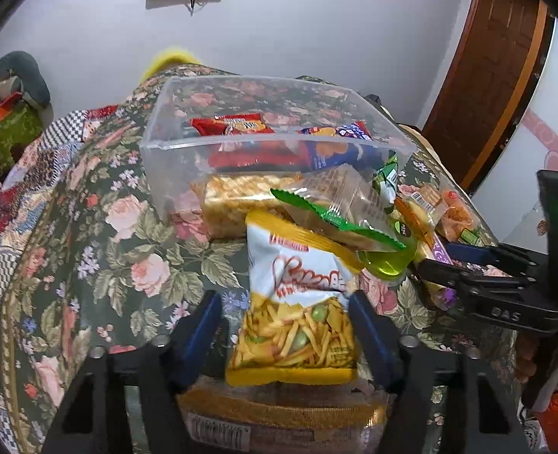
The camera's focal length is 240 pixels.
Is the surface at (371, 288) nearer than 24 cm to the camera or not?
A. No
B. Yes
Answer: B. Yes
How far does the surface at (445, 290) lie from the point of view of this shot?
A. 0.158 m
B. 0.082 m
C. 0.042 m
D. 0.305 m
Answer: A. 0.158 m
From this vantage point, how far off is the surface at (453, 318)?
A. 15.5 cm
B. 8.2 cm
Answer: A. 15.5 cm
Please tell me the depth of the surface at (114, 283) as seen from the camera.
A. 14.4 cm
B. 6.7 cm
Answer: A. 14.4 cm
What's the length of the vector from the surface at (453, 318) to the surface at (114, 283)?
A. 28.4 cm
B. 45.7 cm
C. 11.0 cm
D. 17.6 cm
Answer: A. 28.4 cm
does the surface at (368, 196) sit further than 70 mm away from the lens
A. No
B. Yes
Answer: B. Yes
